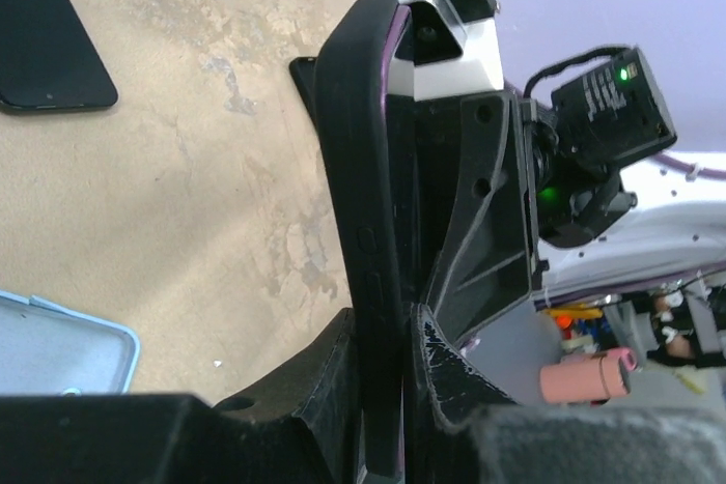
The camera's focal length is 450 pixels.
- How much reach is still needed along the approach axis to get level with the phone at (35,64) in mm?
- ~176 millimetres
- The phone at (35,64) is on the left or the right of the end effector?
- left
